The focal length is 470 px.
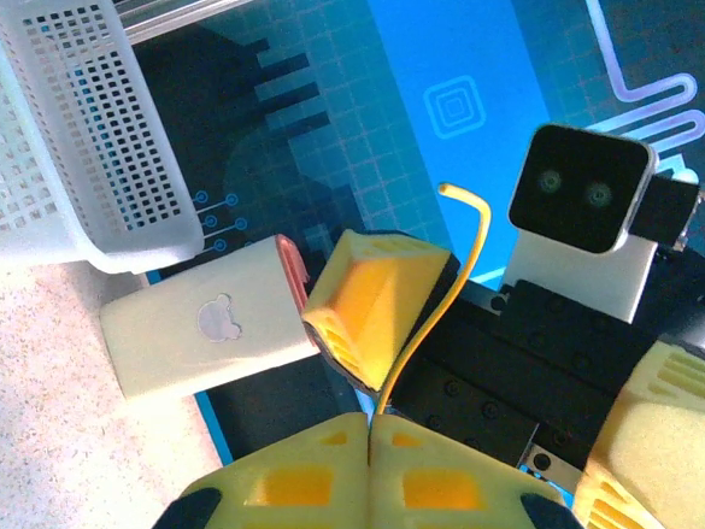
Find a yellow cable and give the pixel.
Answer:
(445,300)

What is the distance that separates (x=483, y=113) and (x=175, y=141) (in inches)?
17.43

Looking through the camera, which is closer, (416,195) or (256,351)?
(256,351)

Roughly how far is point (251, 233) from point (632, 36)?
2.001 feet

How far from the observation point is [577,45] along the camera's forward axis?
655 mm

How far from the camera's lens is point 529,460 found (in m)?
0.160

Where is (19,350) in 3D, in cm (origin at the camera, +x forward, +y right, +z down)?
(36.5, -25.8, 6.6)

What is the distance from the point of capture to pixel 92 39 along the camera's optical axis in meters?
0.530

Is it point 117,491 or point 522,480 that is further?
point 117,491

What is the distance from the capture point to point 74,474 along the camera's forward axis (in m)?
0.373

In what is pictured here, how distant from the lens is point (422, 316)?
6.67 inches

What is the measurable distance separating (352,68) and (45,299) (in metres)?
0.482

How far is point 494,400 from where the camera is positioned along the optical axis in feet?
0.541

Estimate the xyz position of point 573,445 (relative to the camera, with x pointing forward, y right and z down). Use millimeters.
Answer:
(156, 75, 61)

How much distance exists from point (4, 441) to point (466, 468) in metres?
0.372

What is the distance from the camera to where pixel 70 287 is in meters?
0.456

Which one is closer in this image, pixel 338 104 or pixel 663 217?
pixel 663 217

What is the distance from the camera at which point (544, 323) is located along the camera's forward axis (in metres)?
0.165
